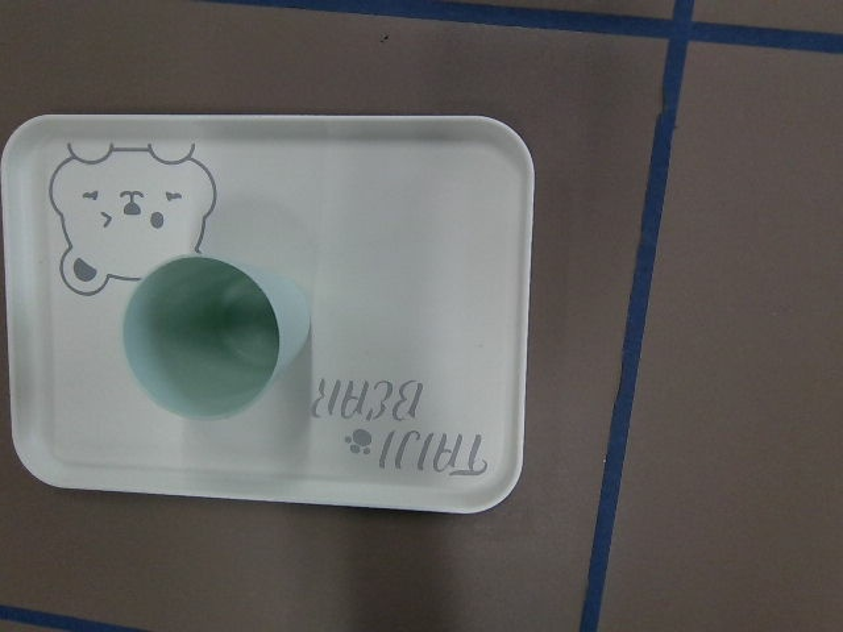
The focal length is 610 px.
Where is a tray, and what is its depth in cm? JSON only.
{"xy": [397, 217], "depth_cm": 34.6}
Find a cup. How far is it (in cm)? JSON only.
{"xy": [215, 328], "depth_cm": 35.3}
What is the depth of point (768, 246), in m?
0.332
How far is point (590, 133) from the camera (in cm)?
33.5
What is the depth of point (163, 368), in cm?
30.3
